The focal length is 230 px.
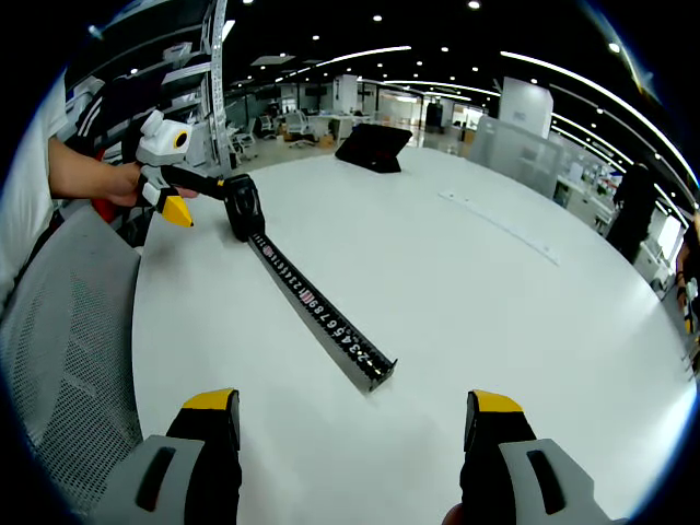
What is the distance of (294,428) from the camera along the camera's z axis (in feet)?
0.430

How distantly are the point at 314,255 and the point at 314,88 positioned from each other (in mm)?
6290

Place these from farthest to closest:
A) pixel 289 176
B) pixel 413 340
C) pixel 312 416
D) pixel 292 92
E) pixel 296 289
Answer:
pixel 292 92, pixel 289 176, pixel 296 289, pixel 413 340, pixel 312 416

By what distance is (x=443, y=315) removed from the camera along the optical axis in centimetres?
20.7

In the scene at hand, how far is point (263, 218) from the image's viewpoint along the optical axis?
0.959 feet

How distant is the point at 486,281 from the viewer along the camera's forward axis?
0.792 feet

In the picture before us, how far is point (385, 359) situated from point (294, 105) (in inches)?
245.00

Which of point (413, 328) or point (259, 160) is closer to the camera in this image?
point (413, 328)

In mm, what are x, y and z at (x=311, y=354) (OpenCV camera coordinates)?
(-34, 62, 175)

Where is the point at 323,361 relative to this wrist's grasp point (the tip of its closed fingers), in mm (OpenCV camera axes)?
(-28, 4, 46)

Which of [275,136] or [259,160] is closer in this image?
[259,160]

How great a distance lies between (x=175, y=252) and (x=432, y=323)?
0.361 m

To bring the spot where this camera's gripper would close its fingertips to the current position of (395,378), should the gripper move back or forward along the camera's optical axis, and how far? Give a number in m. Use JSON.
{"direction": "forward", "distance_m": 0.036}

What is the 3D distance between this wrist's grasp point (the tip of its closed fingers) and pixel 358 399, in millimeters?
35

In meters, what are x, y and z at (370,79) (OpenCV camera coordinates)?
(0.409, -4.948, 4.189)

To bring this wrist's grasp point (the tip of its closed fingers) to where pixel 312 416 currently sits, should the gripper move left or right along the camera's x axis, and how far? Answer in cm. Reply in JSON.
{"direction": "left", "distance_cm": 3.3}

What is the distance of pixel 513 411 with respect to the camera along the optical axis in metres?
0.075

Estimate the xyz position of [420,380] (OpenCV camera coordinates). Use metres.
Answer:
(0.051, 0.079, 0.161)

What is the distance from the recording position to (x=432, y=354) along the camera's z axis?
0.579 feet

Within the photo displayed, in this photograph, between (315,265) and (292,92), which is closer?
(315,265)

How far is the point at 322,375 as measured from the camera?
163mm

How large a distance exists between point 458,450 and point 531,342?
0.135m

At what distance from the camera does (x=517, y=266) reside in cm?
26.6

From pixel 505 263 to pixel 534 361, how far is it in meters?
0.150

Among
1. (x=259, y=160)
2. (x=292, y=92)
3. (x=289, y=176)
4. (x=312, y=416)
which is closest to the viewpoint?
(x=312, y=416)

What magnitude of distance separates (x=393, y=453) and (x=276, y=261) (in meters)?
0.218

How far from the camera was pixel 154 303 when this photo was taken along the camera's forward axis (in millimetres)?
201
